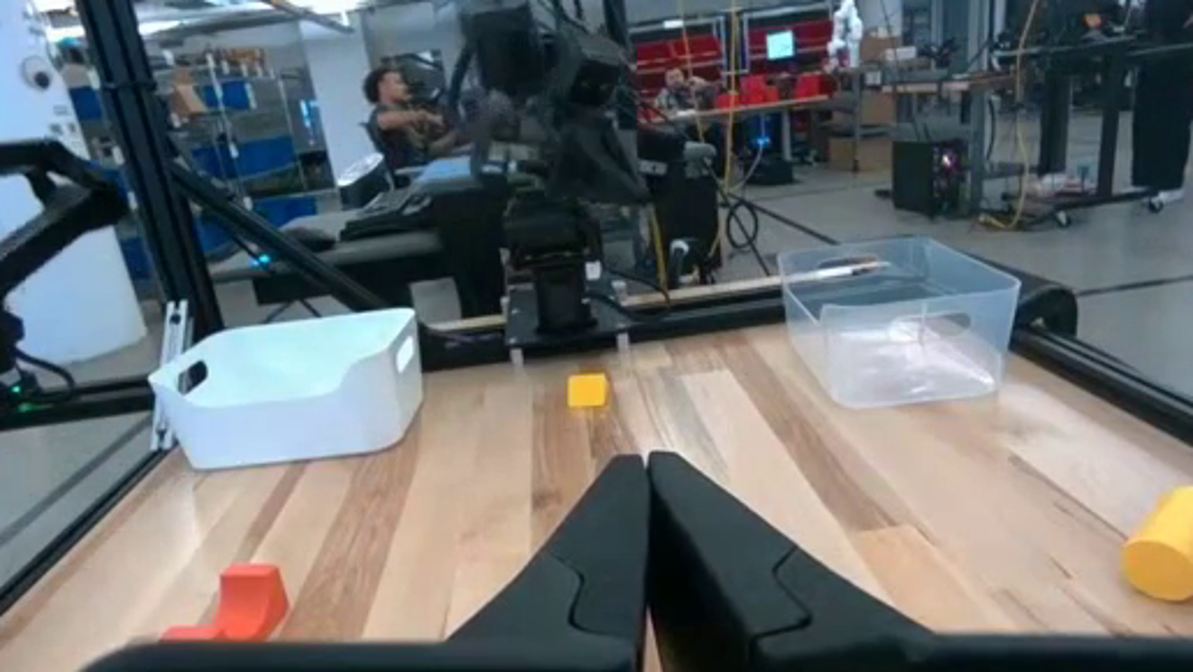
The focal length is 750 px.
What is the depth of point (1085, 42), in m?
4.167
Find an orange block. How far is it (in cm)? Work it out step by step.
Position in the image: (251, 587)
Edges: (221, 602), (286, 602)
Span in pixels = 286 - 221 = 65 px
Actual span: about 3.3 cm
Distance from the camera = focal length * actual span / span in pixels = 750 * 3.3 / 65 = 38.1 cm
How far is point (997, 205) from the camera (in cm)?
480.2
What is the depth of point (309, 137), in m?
4.245
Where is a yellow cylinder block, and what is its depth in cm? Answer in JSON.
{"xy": [1173, 550], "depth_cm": 32.7}
